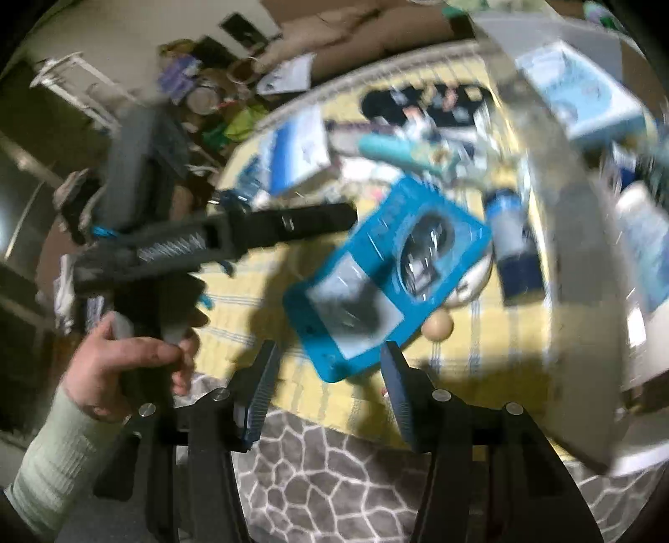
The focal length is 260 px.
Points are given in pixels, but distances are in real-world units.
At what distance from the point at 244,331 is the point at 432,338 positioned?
22.2cm

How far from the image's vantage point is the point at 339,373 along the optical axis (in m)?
0.182

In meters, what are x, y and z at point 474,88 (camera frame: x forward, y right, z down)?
(0.238, 0.199, -0.259)

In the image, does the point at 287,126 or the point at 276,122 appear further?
the point at 276,122

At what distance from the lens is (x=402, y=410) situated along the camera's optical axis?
7.8 centimetres

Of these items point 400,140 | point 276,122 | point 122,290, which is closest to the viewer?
point 122,290

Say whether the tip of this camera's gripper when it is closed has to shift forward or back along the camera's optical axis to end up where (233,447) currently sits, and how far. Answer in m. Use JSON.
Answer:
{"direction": "back", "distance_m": 0.072}

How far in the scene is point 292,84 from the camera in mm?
861

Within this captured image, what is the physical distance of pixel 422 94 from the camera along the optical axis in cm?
27.5

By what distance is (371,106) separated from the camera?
310 mm

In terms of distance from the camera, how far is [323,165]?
0.287 meters

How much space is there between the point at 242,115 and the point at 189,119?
0.649m

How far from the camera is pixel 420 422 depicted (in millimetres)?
67

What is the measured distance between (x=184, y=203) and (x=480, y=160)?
1.004 meters

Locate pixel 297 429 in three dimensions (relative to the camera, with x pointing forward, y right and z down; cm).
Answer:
(21.5, -3.0, 14.4)

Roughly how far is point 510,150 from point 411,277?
0.178 m

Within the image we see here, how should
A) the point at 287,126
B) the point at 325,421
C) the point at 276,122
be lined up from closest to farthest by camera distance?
the point at 325,421 < the point at 287,126 < the point at 276,122

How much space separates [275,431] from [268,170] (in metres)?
0.349

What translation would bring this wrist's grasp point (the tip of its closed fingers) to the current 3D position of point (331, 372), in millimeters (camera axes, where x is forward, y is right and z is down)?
(56, 1, 34)

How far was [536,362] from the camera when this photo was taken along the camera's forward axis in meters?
0.130

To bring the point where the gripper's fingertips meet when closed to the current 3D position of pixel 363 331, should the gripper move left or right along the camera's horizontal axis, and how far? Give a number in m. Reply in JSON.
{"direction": "right", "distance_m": 0.025}

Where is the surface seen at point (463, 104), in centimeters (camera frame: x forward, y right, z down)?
(23.7, 17.0, -21.8)

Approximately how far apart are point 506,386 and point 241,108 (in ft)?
4.981

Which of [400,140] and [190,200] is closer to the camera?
[400,140]

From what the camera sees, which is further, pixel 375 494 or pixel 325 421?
pixel 325 421

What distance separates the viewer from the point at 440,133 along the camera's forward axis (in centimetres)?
24.8

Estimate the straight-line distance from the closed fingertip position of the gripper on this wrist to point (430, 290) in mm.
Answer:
87
